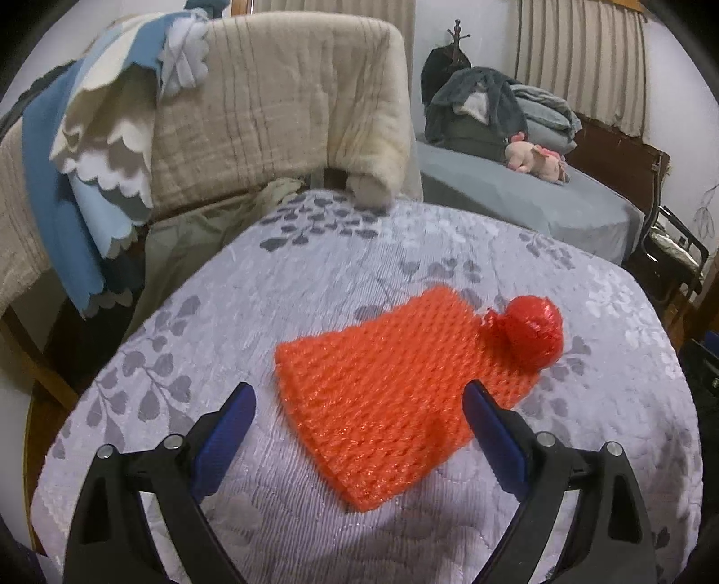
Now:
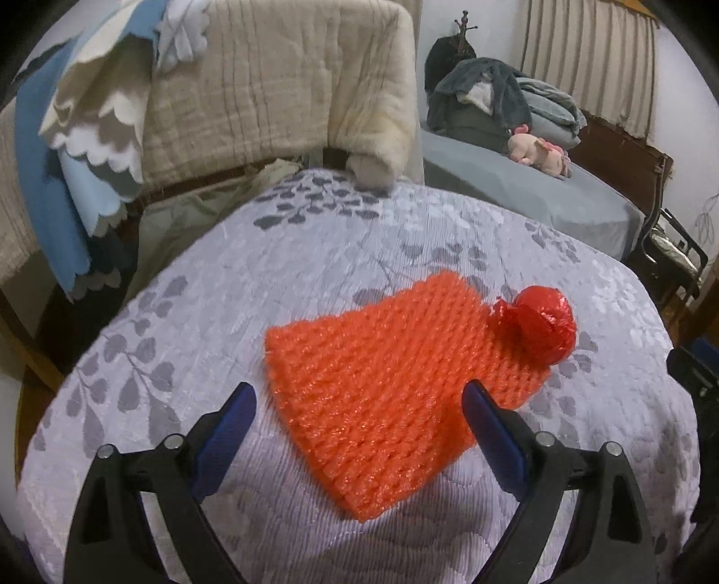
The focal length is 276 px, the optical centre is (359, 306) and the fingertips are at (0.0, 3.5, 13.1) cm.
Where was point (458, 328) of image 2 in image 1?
[450, 339]
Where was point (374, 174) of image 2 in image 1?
[372, 193]
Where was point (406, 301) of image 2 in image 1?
[402, 315]
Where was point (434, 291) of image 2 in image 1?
[429, 305]
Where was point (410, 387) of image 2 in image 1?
[405, 392]
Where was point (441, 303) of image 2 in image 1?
[435, 316]
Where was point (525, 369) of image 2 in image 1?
[515, 374]
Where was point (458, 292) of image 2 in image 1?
[451, 305]
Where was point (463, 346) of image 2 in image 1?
[455, 355]
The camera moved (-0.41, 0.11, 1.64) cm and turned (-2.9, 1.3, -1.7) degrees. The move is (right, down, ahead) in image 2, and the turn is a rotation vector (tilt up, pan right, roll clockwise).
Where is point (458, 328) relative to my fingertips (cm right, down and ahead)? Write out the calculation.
Same point in image 1: (450, 339)
Lens distortion: small
With the camera's turn undone = (450, 339) rotated by (2.9, -1.3, 1.7) degrees = (442, 327)
Disparity in x = 442 − 458 = -16 px
Pixels from centre = 442 − 359 = 83 px
Depth = (focal length × move right − pixels from centre × move ahead) / disparity = (276 × (-0.41) − 83 × 1.64) / (-16) = (-113.16 − 136.12) / (-16) = -249.28 / (-16) = 15.6 cm
Right of the camera ≈ 5.8 cm
Down from the camera ≈ 1.3 cm
Offset = (right, down, depth) − fingertips = (5.8, 1.3, 15.6) − (0.0, 3.5, 13.1) = (5.8, -2.2, 2.5) cm
Between the fingers? no
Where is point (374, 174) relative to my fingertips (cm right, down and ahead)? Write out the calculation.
Same point in image 1: (372, 193)
Lens distortion: small
With the camera's turn undone = (372, 193) rotated by (2.9, -1.3, 1.7) degrees = (370, 177)
Disparity in x = 370 − 374 = -4 px, too small to triangulate
Estimated depth ≈ 30.1 cm
Right of the camera ≈ 1.8 cm
Down from the camera ≈ -15.7 cm
Offset = (right, down, depth) − fingertips = (1.8, -15.7, 30.1) − (0.0, 3.5, 13.1) = (1.8, -19.2, 17.0) cm
Between the fingers? no
